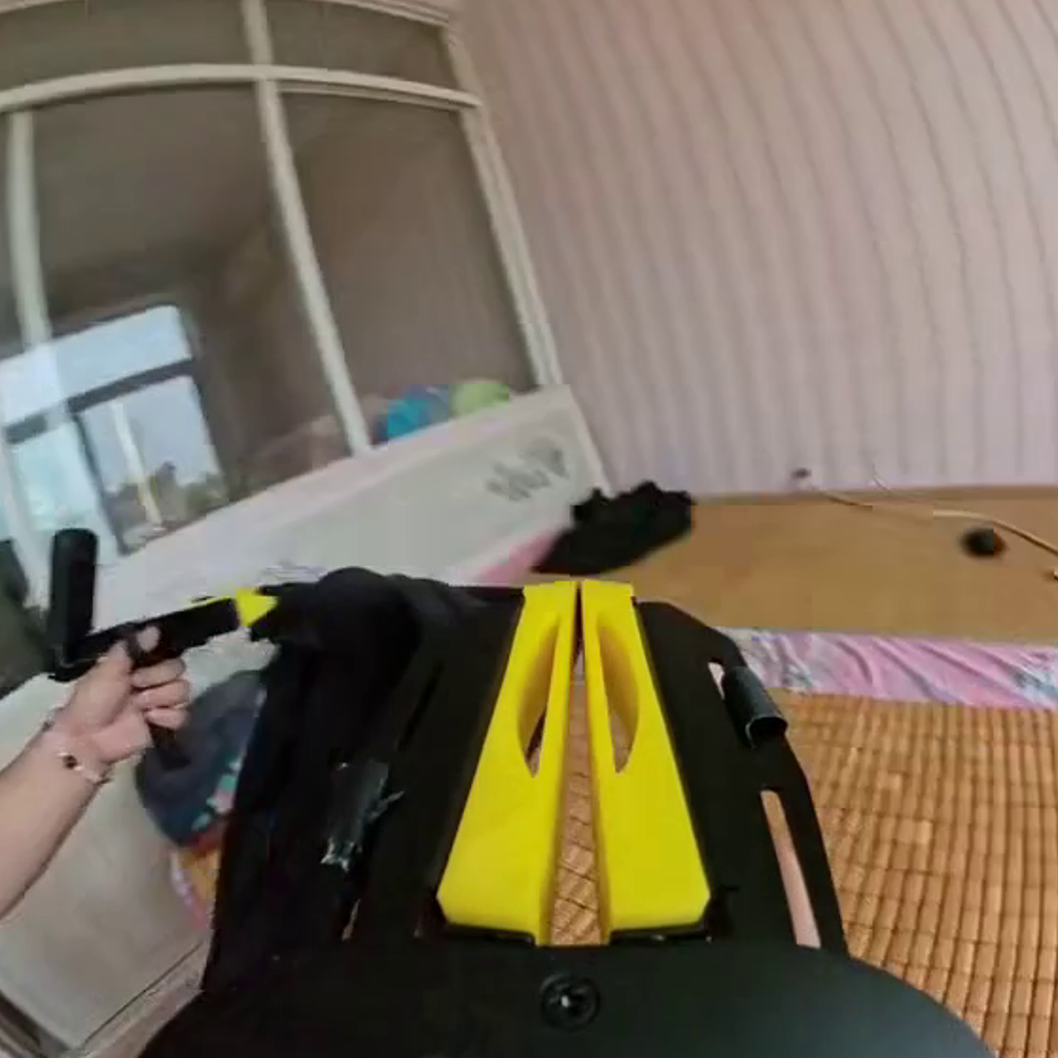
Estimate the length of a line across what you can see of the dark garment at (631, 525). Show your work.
Actual size ≈ 44.9 cm
Edges: (555, 542), (692, 512)
Apparent size = √((692 − 555)² + (542 − 512)²) = 140 px
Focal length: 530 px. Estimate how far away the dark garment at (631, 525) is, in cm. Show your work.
Distance = focal length × actual size / apparent size = 530 × 44.9 / 140 = 170.0 cm
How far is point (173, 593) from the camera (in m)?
1.01
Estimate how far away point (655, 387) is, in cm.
176.3
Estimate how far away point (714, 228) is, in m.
1.38
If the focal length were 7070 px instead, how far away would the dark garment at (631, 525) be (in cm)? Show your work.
Distance = focal length × actual size / apparent size = 7070 × 44.9 / 140 = 2267.4 cm
